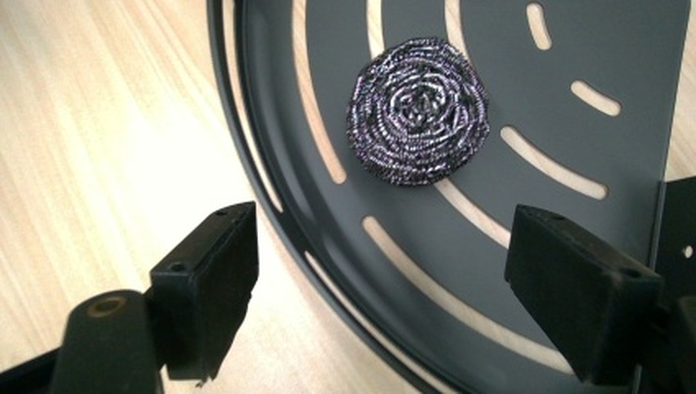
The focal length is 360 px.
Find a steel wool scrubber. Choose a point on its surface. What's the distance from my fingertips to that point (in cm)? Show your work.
Where the fingertips would meet: pixel (375, 217), depth ≈ 11.2 cm
Steel wool scrubber: pixel (419, 109), depth ≈ 13.9 cm
Ahead = object depth - fingertip depth = 13.9 - 11.2 = 2.7 cm
Right of the fingertips ≈ 1.9 cm
Down from the fingertips ≈ -4.1 cm
Total distance = √(ahead² + right² + down²) = √(2.7² + 1.9² + (-4.1)²) = 5.3 cm
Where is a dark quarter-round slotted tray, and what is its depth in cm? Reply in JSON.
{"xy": [606, 56], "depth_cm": 17.3}
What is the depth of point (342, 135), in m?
0.182
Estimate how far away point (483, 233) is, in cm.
17.1
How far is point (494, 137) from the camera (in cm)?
17.5
